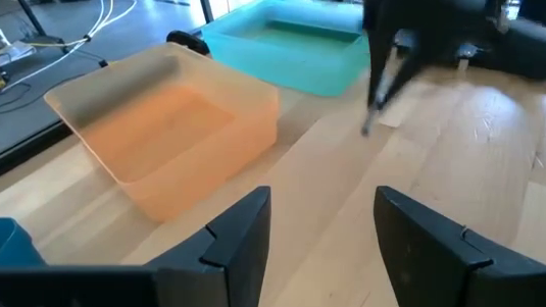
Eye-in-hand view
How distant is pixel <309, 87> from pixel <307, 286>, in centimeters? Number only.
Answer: 29.3
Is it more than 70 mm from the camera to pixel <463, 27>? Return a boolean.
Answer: true
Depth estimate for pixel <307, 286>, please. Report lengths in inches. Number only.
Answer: 10.5
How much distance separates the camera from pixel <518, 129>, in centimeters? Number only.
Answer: 37.0
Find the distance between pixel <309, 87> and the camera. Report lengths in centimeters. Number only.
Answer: 47.6
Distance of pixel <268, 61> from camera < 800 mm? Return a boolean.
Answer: true
